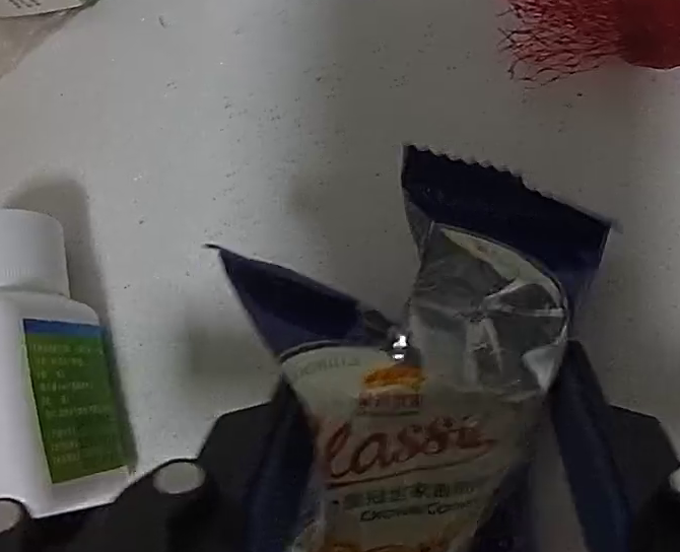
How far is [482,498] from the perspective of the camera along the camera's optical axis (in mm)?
96

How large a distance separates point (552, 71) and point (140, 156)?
10.5 cm

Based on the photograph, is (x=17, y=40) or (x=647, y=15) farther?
(x=17, y=40)

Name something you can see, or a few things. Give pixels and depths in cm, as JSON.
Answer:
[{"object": "bottle", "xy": [15, 366], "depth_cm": 12.0}, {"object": "wrapper", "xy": [417, 388], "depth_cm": 8.9}]

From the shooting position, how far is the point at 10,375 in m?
0.119

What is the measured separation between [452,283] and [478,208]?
0.79 inches

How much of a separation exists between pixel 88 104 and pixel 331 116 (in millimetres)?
74

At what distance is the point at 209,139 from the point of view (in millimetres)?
151

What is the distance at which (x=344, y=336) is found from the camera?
9.7 centimetres

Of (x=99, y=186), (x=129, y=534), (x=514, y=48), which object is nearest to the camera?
(x=129, y=534)

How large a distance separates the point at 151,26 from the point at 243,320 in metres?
0.085

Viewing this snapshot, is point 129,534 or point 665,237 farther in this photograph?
point 665,237

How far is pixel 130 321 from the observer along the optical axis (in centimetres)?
15.4

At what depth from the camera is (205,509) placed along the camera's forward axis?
0.078 meters

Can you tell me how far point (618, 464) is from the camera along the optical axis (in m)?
0.077

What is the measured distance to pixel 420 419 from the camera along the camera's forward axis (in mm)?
90

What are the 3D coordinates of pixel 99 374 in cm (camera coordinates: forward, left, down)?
(14.5, 5.9, 2.5)

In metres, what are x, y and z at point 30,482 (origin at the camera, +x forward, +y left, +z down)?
(0.115, 0.066, 0.044)
